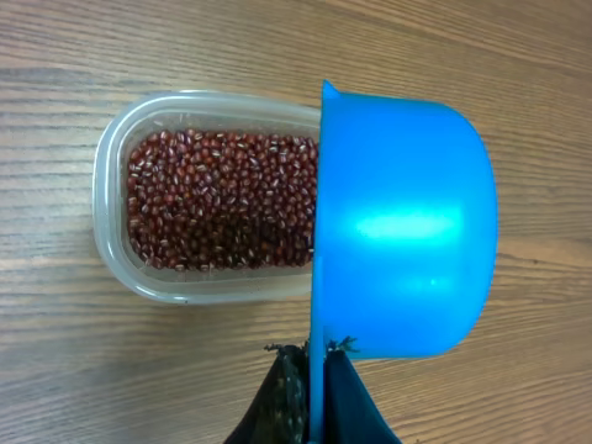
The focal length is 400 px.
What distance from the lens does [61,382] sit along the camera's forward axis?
264 mm

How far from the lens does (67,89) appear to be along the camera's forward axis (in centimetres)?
26.1

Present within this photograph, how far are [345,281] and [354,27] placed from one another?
31.2 centimetres

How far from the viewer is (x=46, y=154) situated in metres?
0.258

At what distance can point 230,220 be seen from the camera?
269 millimetres

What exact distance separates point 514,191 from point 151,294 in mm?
388

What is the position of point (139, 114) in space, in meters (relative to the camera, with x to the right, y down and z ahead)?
(-0.080, -0.056, 0.211)

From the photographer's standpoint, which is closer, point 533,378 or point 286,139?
point 286,139

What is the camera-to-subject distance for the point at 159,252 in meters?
0.253

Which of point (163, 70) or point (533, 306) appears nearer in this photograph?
point (163, 70)

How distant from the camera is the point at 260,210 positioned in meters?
0.276

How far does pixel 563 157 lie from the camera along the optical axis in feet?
1.502

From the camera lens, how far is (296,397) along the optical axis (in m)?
0.067

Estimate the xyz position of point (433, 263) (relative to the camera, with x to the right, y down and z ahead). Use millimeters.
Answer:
(33, 10, 93)

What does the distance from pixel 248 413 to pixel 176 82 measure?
269 millimetres

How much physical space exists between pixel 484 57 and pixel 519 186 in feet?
0.477

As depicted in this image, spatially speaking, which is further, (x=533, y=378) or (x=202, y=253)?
(x=533, y=378)
